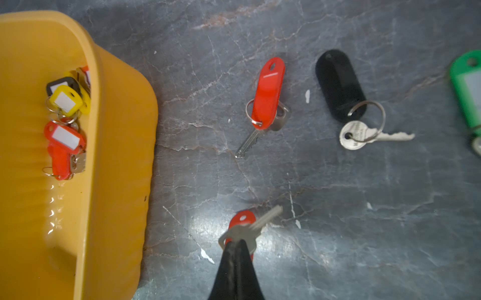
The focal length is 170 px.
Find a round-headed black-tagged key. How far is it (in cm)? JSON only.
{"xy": [343, 93], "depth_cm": 11.3}
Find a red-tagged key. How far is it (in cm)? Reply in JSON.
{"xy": [268, 93], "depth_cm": 11.9}
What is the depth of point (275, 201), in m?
0.13
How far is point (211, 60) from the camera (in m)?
0.14
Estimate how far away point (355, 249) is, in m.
0.12
